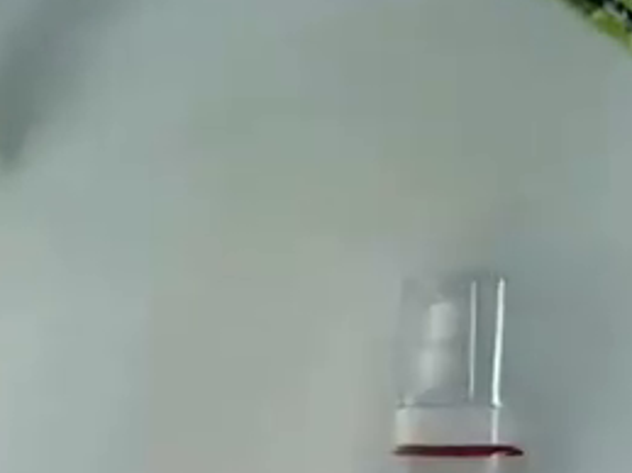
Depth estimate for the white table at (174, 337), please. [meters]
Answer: 0.148
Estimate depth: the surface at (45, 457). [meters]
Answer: 0.138
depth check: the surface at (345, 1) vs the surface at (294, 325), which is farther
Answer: surface at (345, 1)
